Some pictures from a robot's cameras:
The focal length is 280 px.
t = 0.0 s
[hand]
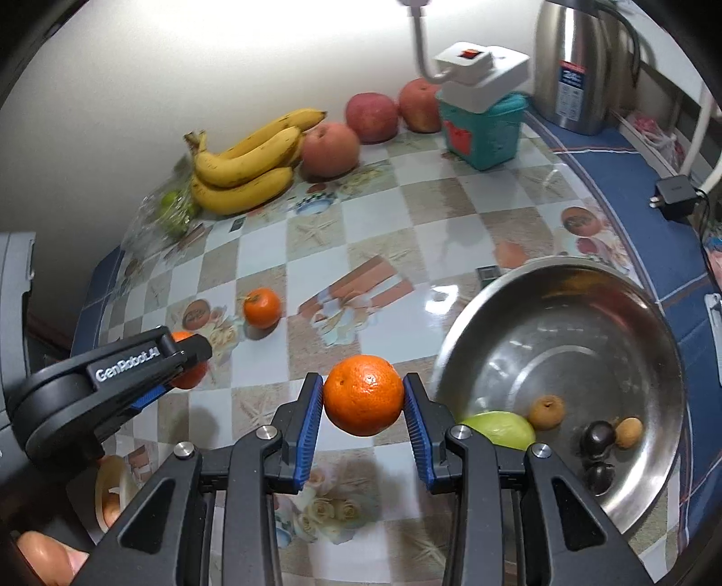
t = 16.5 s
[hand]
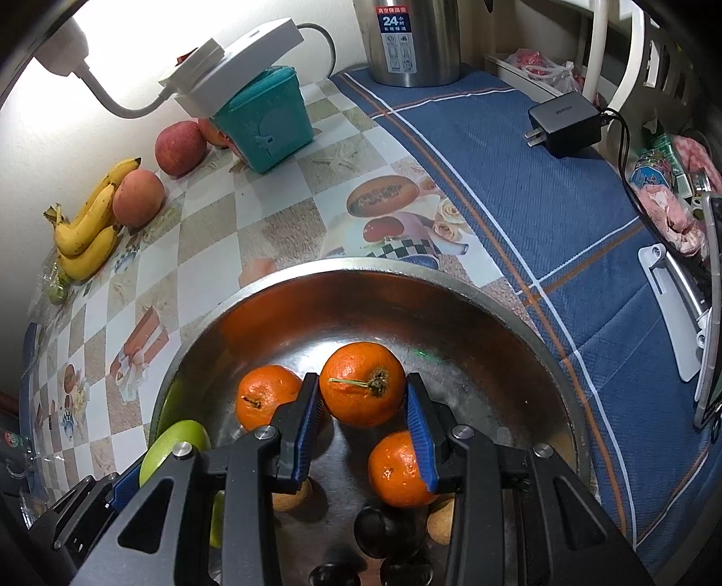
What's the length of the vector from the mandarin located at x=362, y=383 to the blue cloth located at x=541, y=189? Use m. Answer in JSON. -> {"value_m": 0.198}
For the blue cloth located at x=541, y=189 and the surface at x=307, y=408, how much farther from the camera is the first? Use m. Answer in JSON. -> {"value_m": 0.073}
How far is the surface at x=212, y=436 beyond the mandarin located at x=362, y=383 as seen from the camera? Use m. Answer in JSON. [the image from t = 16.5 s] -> {"value_m": 0.044}
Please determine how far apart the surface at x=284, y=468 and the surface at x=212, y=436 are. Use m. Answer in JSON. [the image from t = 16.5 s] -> {"value_m": 0.111}
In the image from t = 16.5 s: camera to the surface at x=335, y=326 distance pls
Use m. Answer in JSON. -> {"value_m": 0.152}
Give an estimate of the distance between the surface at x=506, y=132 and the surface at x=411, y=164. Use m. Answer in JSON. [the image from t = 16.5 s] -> {"value_m": 0.115}
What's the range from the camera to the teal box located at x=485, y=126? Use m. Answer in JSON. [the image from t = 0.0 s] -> {"value_m": 0.208}
